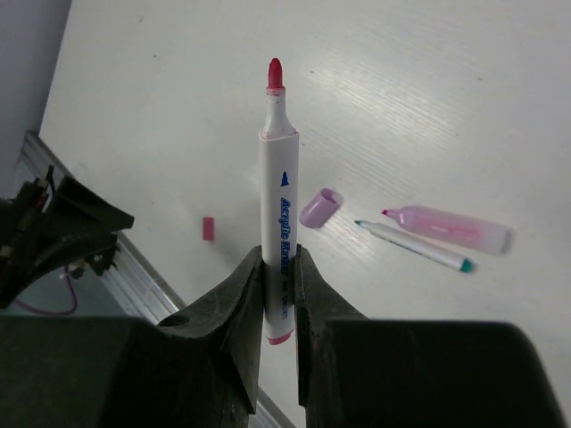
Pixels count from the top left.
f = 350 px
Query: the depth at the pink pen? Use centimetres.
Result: roughly 29.7 cm
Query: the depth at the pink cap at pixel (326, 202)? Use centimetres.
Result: roughly 35.9 cm
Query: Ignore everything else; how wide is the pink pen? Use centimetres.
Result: roughly 2.5 cm
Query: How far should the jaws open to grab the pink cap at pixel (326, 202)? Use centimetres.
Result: roughly 2.5 cm
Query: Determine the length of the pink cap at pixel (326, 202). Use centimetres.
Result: roughly 4.8 cm
